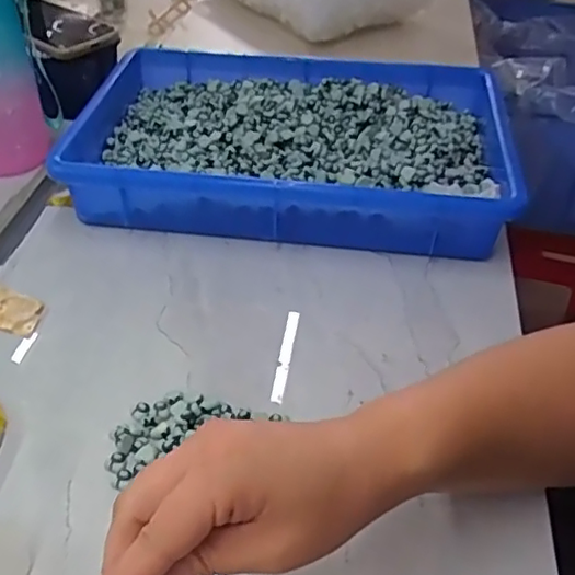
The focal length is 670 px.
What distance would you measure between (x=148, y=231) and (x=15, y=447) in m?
0.228

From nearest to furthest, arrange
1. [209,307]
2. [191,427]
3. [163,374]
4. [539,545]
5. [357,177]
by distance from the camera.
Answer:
1. [539,545]
2. [191,427]
3. [163,374]
4. [209,307]
5. [357,177]

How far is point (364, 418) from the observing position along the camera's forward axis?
0.942 ft

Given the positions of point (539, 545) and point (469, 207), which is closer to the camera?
point (539, 545)

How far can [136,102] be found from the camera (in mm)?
689

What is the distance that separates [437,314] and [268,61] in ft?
1.108

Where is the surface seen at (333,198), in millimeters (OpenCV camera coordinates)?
(34, -67, 509)

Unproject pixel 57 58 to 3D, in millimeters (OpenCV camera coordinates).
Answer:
(-223, -221, 646)

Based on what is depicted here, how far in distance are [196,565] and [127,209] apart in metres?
0.349

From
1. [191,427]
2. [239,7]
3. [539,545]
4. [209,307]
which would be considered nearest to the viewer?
[539,545]

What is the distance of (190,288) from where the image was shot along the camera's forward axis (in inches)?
19.91

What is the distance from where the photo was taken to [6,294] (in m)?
0.483

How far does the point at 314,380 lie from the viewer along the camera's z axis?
0.439 meters

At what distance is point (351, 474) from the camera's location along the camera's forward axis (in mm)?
266

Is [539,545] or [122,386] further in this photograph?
[122,386]

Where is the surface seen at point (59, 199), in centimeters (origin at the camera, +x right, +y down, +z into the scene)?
(-20.7, -7.9, 60.0)

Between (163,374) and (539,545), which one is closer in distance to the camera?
(539,545)

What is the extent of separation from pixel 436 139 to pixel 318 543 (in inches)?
16.72

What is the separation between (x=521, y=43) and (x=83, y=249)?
1.034 m

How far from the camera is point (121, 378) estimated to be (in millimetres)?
440

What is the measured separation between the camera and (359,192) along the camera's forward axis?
0.499 metres

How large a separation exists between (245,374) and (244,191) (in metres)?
0.151

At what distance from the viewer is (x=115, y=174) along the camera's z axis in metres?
0.515
